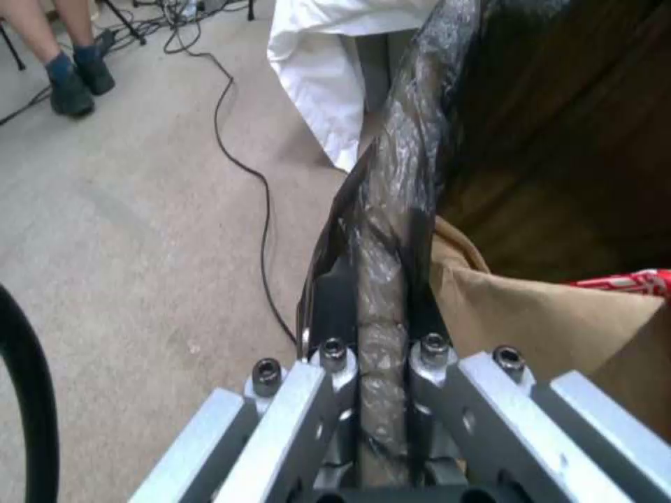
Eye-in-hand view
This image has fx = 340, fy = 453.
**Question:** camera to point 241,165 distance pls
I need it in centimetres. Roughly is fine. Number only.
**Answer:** 96

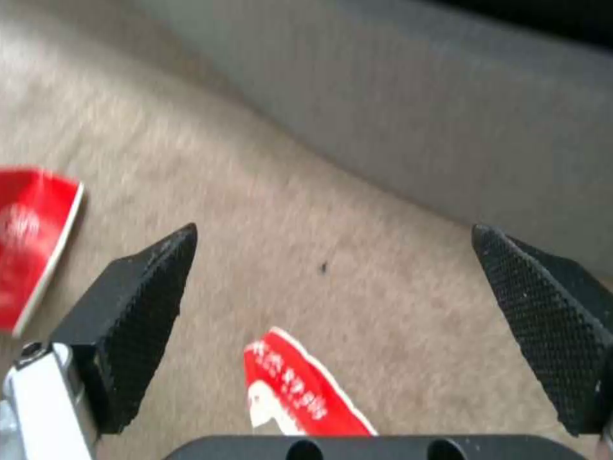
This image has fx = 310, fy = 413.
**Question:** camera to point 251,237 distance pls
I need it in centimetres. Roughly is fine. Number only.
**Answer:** 44

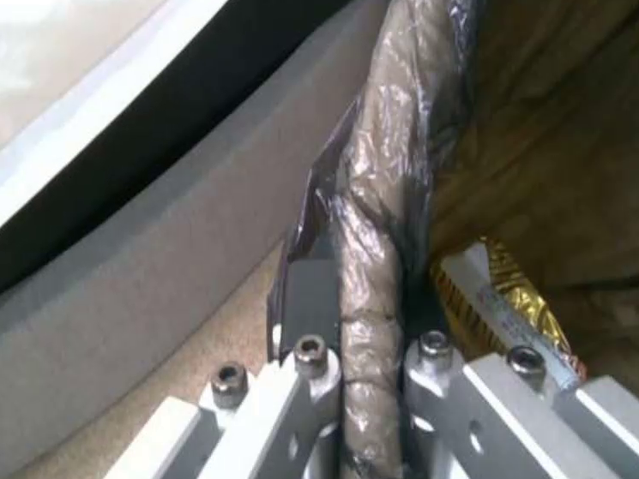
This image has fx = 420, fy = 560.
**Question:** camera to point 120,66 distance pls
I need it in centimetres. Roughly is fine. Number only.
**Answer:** 36

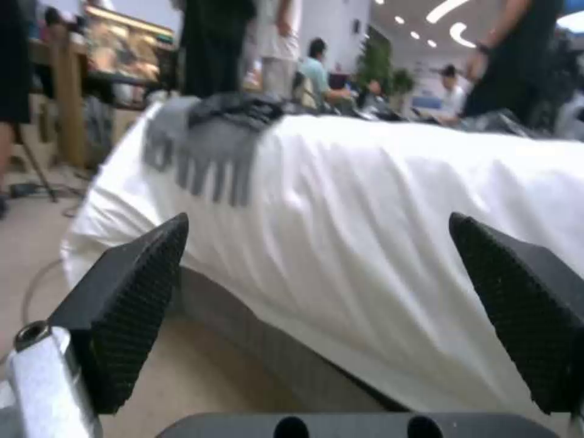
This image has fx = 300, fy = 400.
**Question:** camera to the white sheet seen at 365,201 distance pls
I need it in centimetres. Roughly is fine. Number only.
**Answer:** 48

